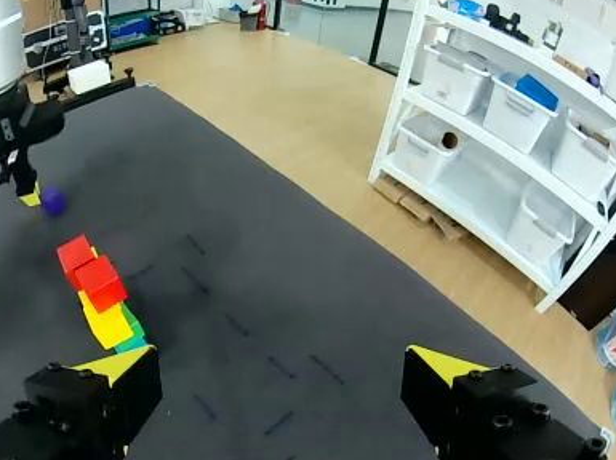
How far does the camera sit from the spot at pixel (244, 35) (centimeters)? 338.1 cm
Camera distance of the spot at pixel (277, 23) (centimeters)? 360.5 cm
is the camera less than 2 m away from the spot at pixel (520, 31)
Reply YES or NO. YES
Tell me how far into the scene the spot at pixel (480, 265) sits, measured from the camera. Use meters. 1.461 m
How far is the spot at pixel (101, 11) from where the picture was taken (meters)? 2.121 m
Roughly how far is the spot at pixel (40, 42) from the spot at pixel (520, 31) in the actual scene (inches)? 128.9 in
